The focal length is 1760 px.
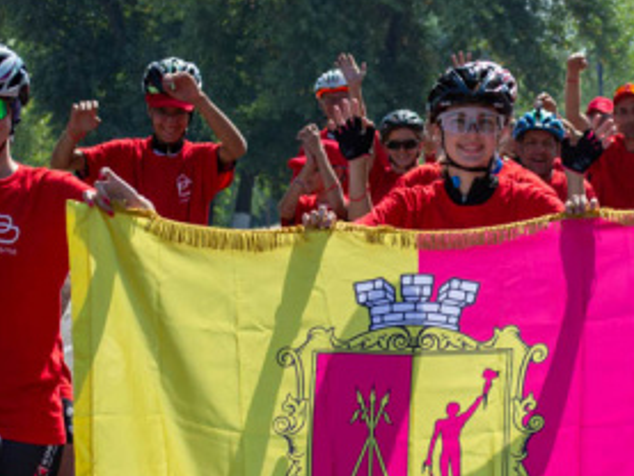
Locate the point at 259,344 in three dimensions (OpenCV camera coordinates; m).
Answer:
(-0.18, 0.33, 5.44)

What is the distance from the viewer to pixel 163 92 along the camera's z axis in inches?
298

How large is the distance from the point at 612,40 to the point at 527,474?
136 feet

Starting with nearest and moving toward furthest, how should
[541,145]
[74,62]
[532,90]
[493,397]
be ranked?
[493,397] → [541,145] → [532,90] → [74,62]

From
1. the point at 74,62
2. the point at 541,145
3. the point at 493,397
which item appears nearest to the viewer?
the point at 493,397

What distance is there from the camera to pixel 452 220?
5875mm

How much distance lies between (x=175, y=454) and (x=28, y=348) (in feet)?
1.97

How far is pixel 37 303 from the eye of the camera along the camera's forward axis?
5.66 metres

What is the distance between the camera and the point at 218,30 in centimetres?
4596

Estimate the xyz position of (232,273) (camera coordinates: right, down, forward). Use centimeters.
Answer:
(-26, 11, 553)

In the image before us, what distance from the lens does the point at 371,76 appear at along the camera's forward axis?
4404cm

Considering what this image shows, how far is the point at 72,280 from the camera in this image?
5.60 m

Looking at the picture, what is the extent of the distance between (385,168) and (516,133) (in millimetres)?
1204

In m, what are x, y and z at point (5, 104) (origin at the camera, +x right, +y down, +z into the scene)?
(-0.98, -0.42, 5.69)

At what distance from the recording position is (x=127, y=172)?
8289 mm

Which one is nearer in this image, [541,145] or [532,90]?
[541,145]

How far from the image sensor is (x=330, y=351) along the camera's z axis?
540 centimetres

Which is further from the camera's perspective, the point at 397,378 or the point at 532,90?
the point at 532,90

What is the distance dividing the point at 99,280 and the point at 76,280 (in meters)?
0.07

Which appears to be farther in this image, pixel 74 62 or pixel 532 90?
pixel 74 62

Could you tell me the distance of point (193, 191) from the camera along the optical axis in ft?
27.0

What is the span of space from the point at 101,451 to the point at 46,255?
66cm

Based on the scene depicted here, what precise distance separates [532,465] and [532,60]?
39.9m
